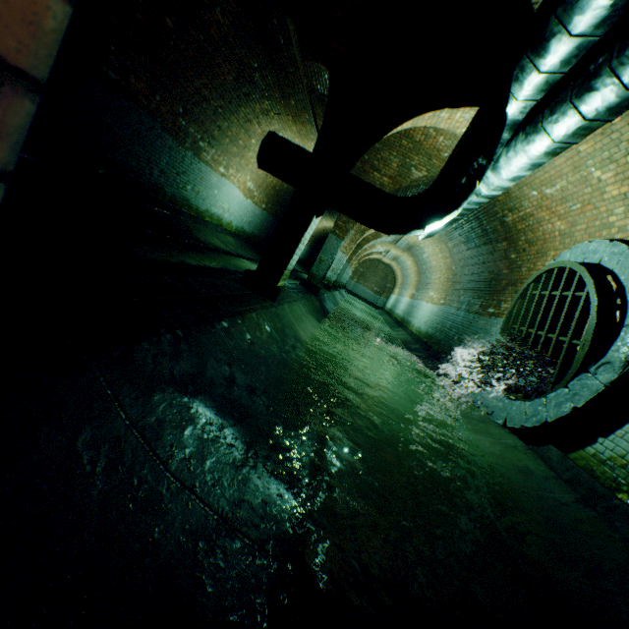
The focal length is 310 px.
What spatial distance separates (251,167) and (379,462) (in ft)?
40.2

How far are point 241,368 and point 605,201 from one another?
20.0ft

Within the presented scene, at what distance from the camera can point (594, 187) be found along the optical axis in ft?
16.5

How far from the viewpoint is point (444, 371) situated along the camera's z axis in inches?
344

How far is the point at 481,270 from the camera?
33.3ft

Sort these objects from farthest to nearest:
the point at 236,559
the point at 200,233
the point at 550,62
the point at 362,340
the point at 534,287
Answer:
1. the point at 200,233
2. the point at 362,340
3. the point at 534,287
4. the point at 550,62
5. the point at 236,559

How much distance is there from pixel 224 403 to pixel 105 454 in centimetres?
88

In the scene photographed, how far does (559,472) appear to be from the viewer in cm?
402

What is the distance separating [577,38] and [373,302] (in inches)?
1249

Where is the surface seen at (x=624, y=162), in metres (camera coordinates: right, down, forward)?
(4.31, -2.11, 4.37)

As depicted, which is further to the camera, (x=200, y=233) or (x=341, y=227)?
(x=200, y=233)

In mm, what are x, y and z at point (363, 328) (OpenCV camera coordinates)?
(1893, 554, 12234)

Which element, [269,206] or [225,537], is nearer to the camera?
[225,537]

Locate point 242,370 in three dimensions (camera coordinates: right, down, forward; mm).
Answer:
(-584, 449, 2543)

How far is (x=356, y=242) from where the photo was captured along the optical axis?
14.3 m

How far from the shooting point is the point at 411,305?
19469mm

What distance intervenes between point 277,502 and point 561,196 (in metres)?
7.02

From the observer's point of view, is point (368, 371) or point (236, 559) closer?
point (236, 559)

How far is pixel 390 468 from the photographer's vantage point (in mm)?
2910

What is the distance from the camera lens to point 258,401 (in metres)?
2.39

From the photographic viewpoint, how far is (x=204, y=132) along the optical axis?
9055 mm

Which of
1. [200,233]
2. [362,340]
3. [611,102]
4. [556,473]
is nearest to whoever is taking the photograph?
[611,102]

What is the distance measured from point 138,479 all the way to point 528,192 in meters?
8.04
